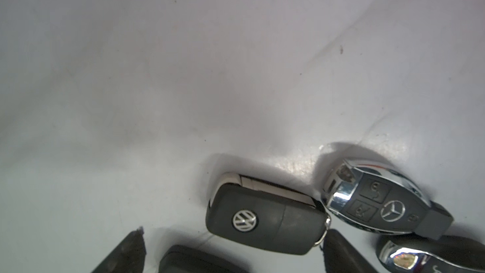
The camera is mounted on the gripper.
Distance the end effector must still advance to come level with the VW fob at pixel [265, 218], in inches? Just the number.
0.7
Follow the gripper's pointing line: does it get within 1.5 inches of the VW fob at pixel [265, 218]?
yes
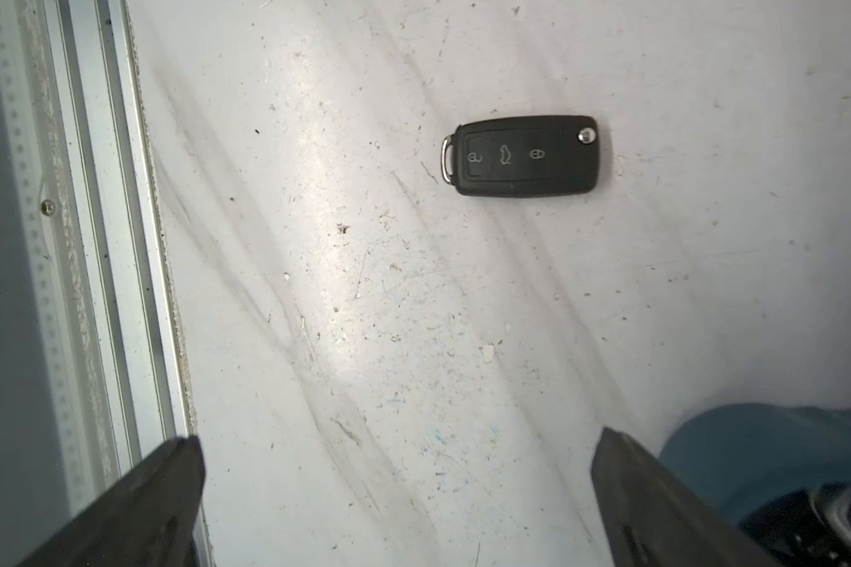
Distance the end effector must still advance to come level with the teal-blue storage box at pixel [840, 431], in inches? Just the number.
1.6
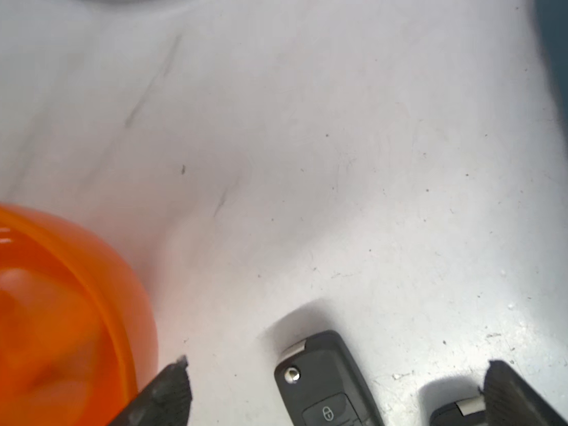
Distance the end effector must still advance to come level with the car key at pixel [333, 411], in inches? Just the number.
1.0
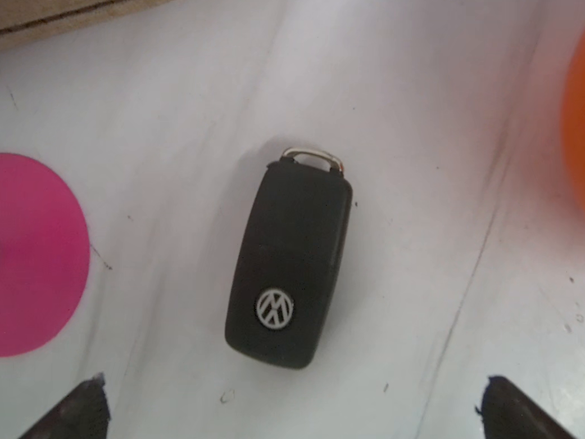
Distance the end effector must still advance to come level with the car key at pixel [289, 261], in inches? Just the number.
1.4
